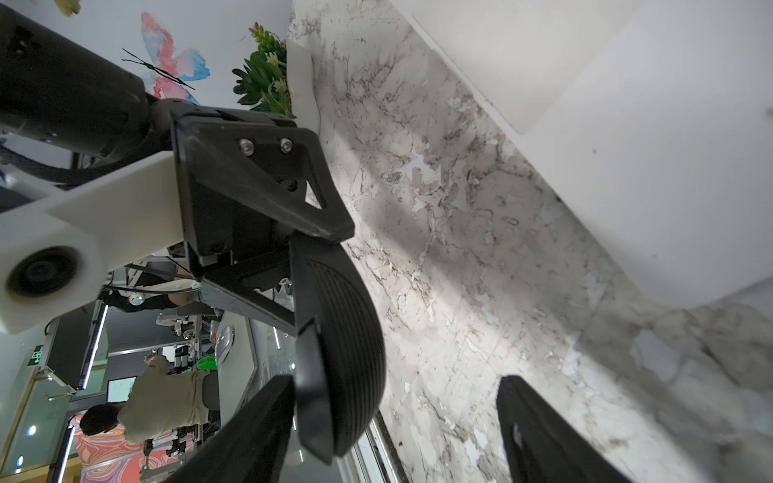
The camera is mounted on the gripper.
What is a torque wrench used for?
A torque wrench is used to tighten a bolt or nut to a set torque.
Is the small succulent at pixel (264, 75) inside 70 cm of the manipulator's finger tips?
Yep
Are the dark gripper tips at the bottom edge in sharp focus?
No, the dark tips at the bottom edge are blurry.
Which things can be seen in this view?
A black and white robot arm, a marbled surface, a white panel, a green plant, a butterfly picture and a person.
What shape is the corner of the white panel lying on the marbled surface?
The corner of the white panel is rounded.
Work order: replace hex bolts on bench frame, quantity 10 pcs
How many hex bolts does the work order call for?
The work order calls for 10 pcs.
